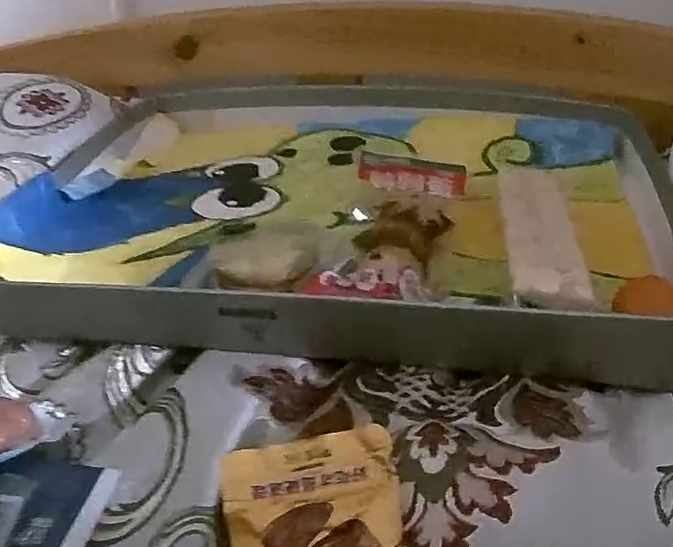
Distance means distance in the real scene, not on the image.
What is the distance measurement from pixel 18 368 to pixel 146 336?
3.32 inches

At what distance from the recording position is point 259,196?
15.67 inches

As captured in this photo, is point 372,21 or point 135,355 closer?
point 135,355

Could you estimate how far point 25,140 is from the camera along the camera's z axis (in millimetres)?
405

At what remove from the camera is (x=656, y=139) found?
41.3 cm

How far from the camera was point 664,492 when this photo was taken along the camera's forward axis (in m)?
0.20

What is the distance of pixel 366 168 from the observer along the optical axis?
367 mm

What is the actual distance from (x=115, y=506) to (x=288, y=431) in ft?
0.23

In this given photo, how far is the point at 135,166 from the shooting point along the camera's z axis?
0.45 m

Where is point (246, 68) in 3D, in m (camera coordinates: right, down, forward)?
(-0.065, -0.157, 0.478)

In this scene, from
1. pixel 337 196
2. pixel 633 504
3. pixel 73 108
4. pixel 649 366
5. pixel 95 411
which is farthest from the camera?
pixel 73 108

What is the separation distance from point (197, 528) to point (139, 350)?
0.335ft

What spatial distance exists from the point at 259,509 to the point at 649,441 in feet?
0.47

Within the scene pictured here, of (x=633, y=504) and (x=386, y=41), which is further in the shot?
(x=386, y=41)

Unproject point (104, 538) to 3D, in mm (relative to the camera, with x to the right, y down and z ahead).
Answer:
(-83, 91, 209)

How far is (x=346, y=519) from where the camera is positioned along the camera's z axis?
8.34 inches

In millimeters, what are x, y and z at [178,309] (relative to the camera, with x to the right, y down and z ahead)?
(-65, 14, 267)

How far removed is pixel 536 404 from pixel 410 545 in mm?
71

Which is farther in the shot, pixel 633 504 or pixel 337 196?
pixel 337 196

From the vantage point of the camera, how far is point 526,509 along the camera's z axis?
0.663 ft

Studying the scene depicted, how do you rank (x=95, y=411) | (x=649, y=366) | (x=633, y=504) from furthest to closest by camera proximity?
1. (x=95, y=411)
2. (x=649, y=366)
3. (x=633, y=504)

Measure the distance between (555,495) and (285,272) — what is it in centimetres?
14.5

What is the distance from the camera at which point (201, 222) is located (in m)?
0.38
